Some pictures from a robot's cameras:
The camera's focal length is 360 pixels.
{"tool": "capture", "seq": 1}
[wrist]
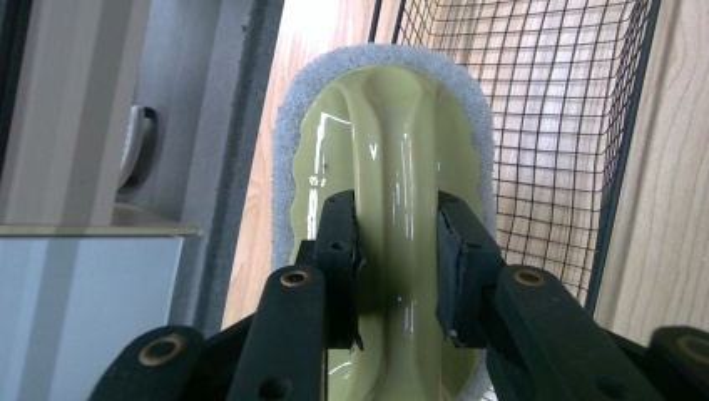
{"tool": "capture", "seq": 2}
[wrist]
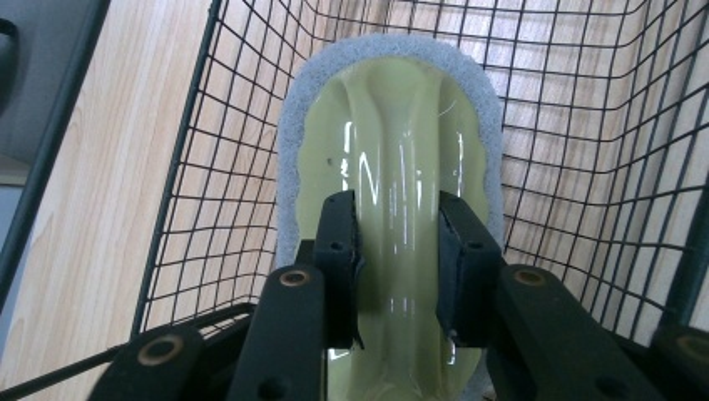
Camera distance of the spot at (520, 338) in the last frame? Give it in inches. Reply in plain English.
The depth is 2.4 in.
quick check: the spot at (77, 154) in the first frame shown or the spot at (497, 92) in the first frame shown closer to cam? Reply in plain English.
the spot at (497, 92) in the first frame shown
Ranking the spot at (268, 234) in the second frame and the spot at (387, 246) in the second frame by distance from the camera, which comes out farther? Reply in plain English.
The spot at (268, 234) in the second frame lies farther out.
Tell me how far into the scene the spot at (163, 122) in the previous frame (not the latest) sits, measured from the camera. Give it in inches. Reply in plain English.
63.7 in from the camera.
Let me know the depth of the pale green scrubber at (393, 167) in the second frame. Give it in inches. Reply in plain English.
Looks like 3.5 in.
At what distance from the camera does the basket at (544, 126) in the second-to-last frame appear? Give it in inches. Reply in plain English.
I'd estimate 10.5 in.
